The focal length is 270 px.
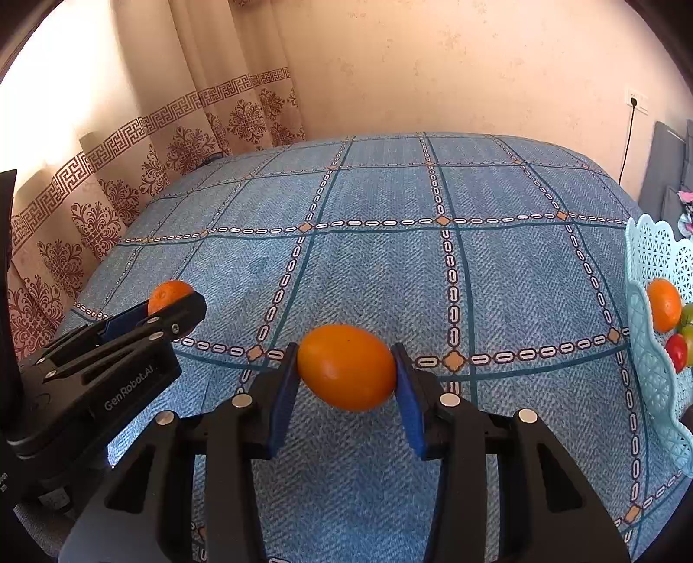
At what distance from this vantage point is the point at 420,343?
152 millimetres

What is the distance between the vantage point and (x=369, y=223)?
23.4 centimetres

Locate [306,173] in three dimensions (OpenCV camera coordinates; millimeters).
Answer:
(-49, -147, 330)

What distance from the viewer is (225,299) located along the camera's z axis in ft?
0.671

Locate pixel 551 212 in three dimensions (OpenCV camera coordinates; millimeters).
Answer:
(202, -69, 194)

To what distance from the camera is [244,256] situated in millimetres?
237

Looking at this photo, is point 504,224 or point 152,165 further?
point 152,165

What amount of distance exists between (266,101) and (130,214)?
0.699 meters

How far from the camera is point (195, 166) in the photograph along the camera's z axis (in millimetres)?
547

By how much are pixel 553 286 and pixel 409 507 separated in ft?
0.566

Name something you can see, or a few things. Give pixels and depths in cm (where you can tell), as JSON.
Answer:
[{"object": "smooth oval orange fruit", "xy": [347, 367], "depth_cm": 9.7}, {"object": "pale turquoise lattice basket", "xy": [650, 347]}]

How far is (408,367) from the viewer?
9.4cm

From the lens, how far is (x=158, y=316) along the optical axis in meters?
0.112

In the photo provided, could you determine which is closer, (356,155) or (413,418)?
(413,418)

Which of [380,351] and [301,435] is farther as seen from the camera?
[301,435]

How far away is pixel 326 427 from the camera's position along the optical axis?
0.420 ft

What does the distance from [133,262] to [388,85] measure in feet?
3.212

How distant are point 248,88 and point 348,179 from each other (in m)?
0.563
